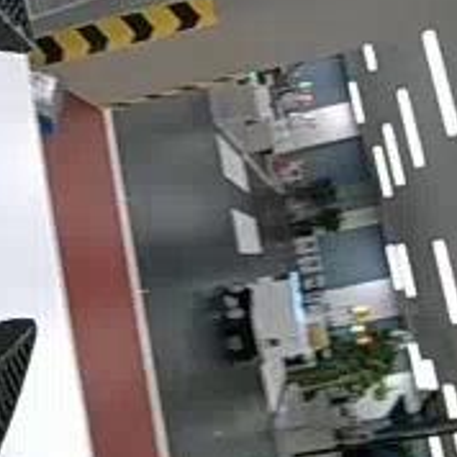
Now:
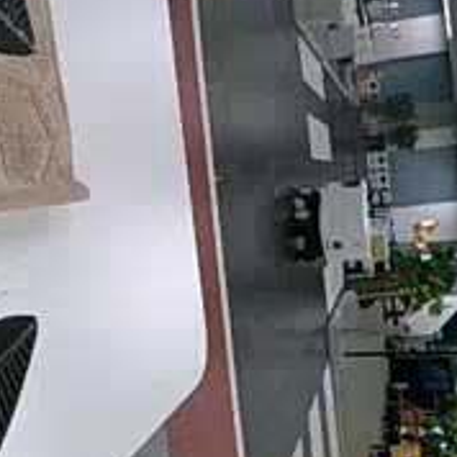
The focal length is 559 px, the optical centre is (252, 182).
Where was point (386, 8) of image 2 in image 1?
[299, 100]
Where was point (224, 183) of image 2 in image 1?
[151, 294]
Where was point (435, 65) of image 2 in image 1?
[351, 149]
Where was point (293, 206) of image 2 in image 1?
[225, 306]
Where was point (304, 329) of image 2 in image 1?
[247, 434]
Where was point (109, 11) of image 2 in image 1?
out of view
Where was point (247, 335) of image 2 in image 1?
[186, 454]
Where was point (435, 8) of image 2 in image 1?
[344, 98]
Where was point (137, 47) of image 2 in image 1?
[7, 259]
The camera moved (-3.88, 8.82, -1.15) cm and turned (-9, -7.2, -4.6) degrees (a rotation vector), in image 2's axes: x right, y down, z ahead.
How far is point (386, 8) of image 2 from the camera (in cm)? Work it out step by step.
Same point in image 1: (299, 100)
Lens distortion: small
Corrected for the turn = (299, 100) rotated by (9, 7.2, 4.6) degrees = (385, 12)
Parallax in y = 12 - 8 = 4 px, too small to triangulate
Depth ~ 1011.7 cm
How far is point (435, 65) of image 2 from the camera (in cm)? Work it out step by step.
Same point in image 1: (351, 149)
Lens distortion: small
Corrected for the turn = (351, 149) rotated by (9, 7.2, 4.6) degrees = (435, 68)
Parallax in y = 68 - 65 = 3 px, too small to triangulate
Depth ~ 1002.9 cm
